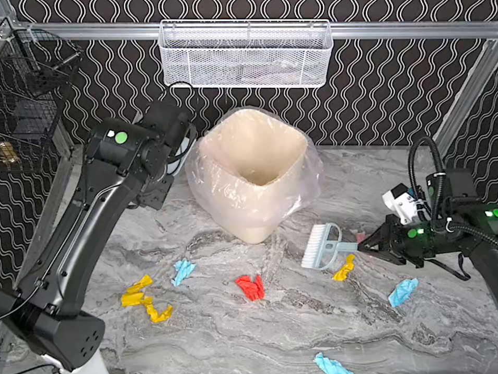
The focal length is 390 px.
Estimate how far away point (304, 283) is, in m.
0.948
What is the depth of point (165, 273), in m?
0.963
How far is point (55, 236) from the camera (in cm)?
45.1
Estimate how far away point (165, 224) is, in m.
1.052
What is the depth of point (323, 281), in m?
0.953
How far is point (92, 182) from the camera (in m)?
0.466
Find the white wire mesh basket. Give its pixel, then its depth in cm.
(266, 54), 104.1 cm
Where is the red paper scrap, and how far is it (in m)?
(253, 289), 0.913 m
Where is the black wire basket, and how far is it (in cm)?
(9, 114), 94.5 cm
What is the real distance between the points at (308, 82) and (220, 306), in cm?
56.8
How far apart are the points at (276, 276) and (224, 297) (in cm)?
13.8
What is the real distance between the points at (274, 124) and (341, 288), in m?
0.424
